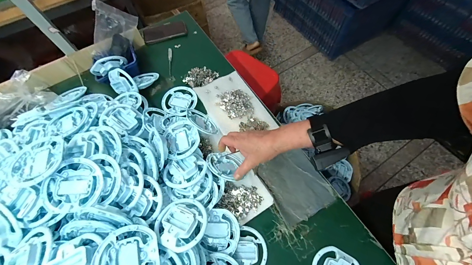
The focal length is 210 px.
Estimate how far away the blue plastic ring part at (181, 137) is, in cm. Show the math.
Opposite edges: (181, 119), (181, 159)
True size across the view ~ 10.1 cm
Size in the image = 159 - 119 = 40 px
Distance = focal length * true size / size in the image = 210 * 10.1 / 40 = 53.0 cm
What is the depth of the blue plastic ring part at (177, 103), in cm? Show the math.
Opposite edges: (161, 101), (197, 101)
True size across the view ~ 11.4 cm
Size in the image = 197 - 161 = 36 px
Distance = focal length * true size / size in the image = 210 * 11.4 / 36 = 66.5 cm
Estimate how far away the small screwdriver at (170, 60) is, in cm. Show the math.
Opposite edges: (170, 48), (170, 76)
True size across the view ~ 10.2 cm
Size in the image = 76 - 48 = 28 px
Distance = focal length * true size / size in the image = 210 * 10.2 / 28 = 76.5 cm
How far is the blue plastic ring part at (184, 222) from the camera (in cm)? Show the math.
Opposite edges: (181, 199), (180, 252)
True size across the view ~ 10.6 cm
Size in the image = sqrt((181 - 180)**2 + (252 - 199)**2) = 53 px
Distance = focal length * true size / size in the image = 210 * 10.6 / 53 = 42.0 cm
